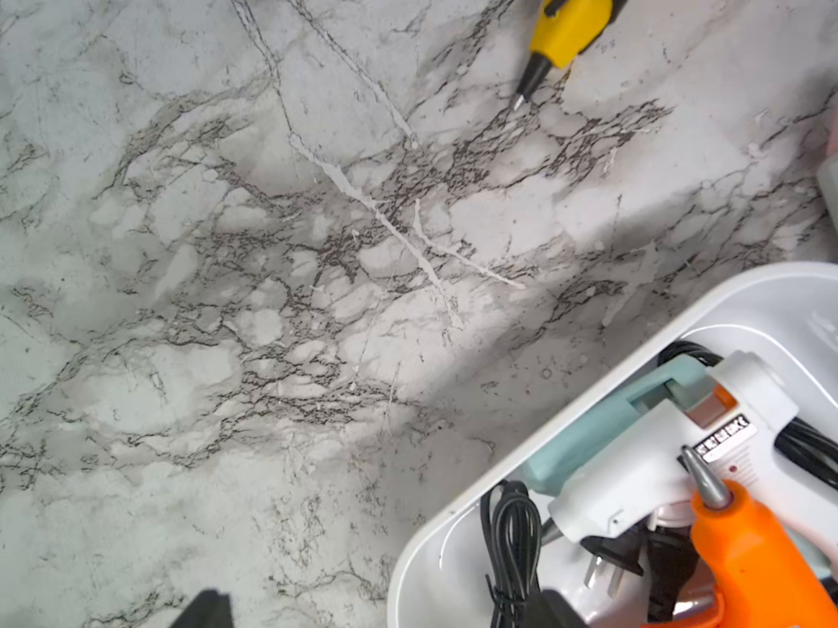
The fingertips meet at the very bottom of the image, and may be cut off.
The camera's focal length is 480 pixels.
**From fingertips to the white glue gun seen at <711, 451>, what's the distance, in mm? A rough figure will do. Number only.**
164

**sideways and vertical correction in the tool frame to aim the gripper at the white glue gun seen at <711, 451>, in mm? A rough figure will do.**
134 right, then 34 down

